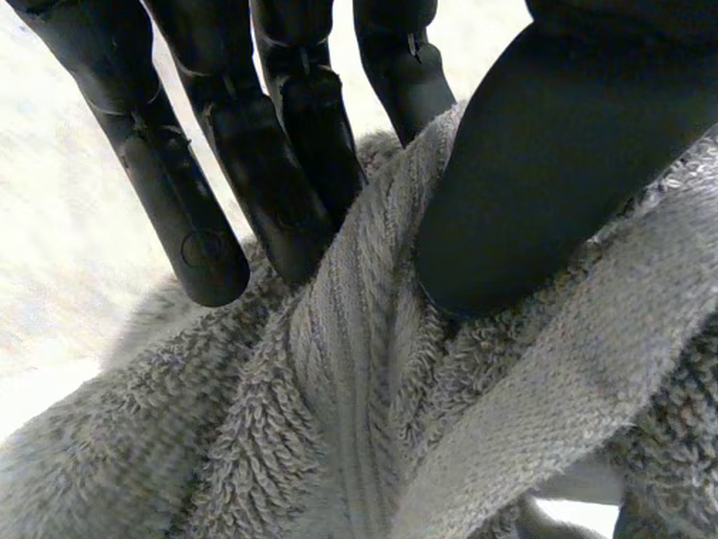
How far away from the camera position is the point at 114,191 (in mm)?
614

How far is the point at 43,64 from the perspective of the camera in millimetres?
559

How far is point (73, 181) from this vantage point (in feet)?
1.945

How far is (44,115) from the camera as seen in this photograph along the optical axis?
56.9 centimetres

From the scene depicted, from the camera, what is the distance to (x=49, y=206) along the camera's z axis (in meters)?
0.588

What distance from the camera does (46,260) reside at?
59.7cm

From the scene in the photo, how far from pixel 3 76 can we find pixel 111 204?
0.497 feet

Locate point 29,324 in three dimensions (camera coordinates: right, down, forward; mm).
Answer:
(-352, 59, 601)

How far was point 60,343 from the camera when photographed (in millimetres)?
620

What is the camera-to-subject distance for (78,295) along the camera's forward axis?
24.35 inches

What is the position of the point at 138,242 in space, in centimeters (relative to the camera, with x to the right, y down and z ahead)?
(-24.9, -3.0, 63.7)

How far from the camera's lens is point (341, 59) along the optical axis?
711 millimetres

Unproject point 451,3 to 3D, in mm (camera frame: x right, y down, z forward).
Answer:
(126, -361, 762)
